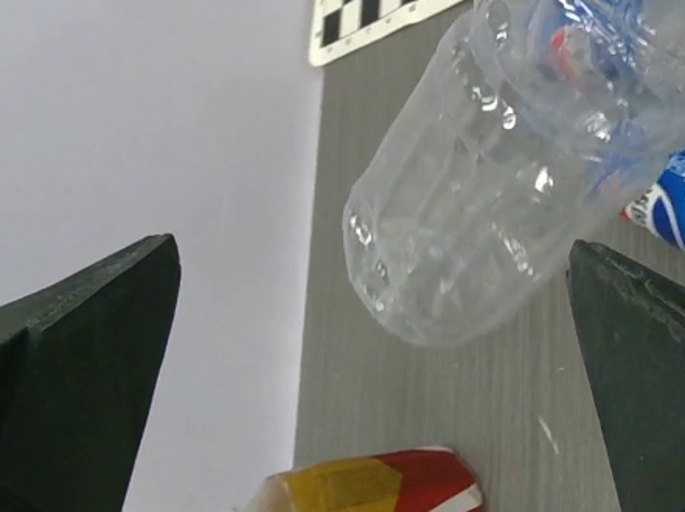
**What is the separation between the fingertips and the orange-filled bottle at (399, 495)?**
32.6 cm.

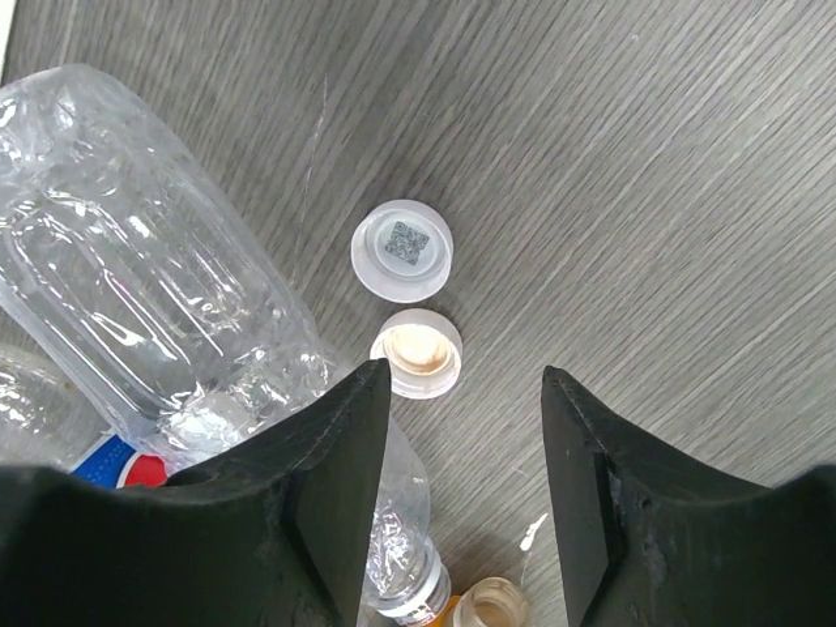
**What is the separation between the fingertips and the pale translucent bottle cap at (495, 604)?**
13.6 cm.

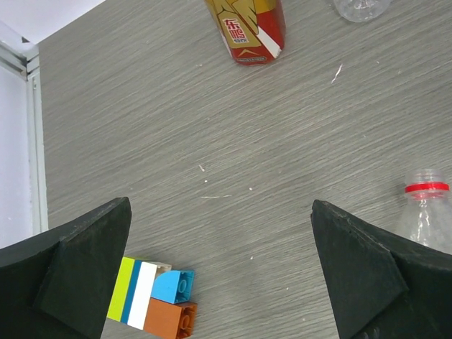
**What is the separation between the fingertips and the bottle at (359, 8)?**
33.0 cm.

